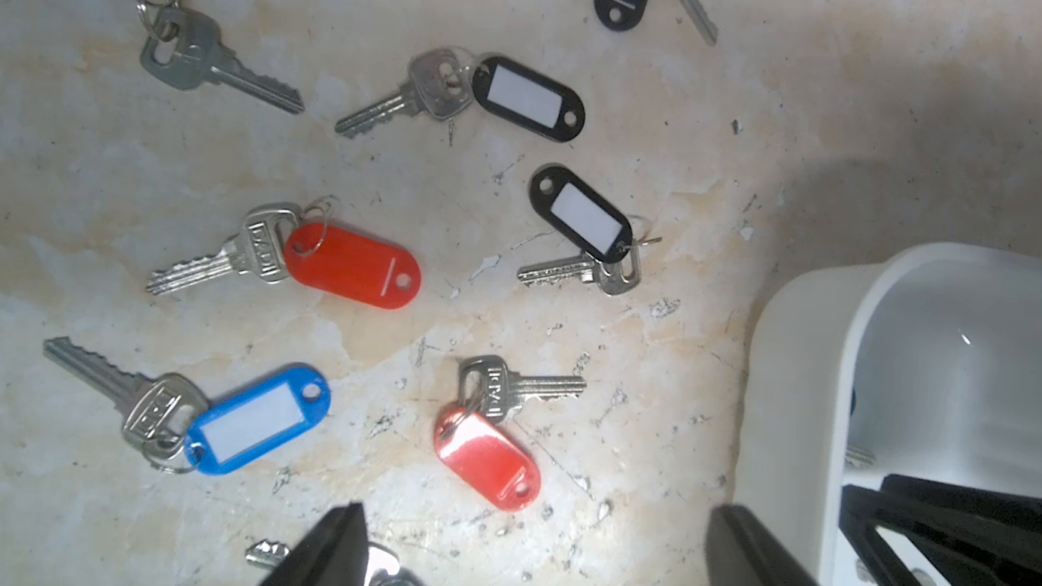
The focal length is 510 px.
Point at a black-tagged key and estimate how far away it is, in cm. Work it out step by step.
Location: (517, 94)
Edge pixels: (473, 72), (583, 125)
Span in the image = √((583 − 473)² + (125 − 72)²) = 122 px
True span ≈ 4.9 cm
Depth = focal length × true span / span in the image = 510 × 4.9 / 122 = 20.5 cm
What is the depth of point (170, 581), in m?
0.171
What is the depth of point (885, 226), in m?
0.253
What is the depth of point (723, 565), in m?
0.089
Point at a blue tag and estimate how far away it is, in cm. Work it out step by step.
Location: (281, 404)
Edge pixels: (242, 391), (274, 449)
Span in the image = √((274 − 242)² + (449 − 391)²) = 66 px
True span ≈ 2.2 cm
Depth = focal length × true span / span in the image = 510 × 2.2 / 66 = 17.0 cm
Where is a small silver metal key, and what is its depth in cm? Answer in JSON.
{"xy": [202, 62], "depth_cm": 17.7}
